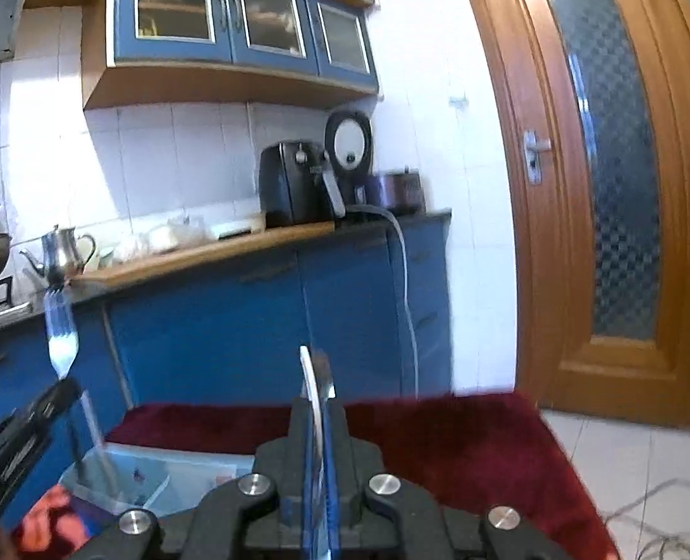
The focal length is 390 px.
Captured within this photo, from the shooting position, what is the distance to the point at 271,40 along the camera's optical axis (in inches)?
42.34

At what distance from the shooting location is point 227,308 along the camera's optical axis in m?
0.778

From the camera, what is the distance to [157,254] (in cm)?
94.1

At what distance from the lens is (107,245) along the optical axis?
0.993m

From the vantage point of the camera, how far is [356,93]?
1.469m

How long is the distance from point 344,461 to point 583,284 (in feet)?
4.481

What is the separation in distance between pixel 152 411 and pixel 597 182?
1371 mm

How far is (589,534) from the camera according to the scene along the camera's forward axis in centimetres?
21.5

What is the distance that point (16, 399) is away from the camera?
0.447 meters

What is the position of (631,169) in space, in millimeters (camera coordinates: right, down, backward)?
(943, -381, -979)

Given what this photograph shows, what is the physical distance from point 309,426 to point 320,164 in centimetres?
118.5

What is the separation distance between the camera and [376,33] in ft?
4.741

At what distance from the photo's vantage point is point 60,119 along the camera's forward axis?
865mm

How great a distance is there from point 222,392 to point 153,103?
3.216ft

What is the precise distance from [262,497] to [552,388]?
1.514 m

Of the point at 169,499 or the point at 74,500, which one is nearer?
the point at 74,500

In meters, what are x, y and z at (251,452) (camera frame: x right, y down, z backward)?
(-0.107, 0.199, -0.409)

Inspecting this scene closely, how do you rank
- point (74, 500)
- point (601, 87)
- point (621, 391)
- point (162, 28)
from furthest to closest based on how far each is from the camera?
point (621, 391) > point (601, 87) > point (162, 28) > point (74, 500)

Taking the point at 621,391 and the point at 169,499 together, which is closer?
the point at 169,499

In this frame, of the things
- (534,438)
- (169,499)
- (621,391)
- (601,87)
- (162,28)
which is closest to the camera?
(169,499)

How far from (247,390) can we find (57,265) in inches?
24.23

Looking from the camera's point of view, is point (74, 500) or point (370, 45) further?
point (370, 45)

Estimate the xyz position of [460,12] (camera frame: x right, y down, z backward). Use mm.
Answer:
(464, -1041, -1198)
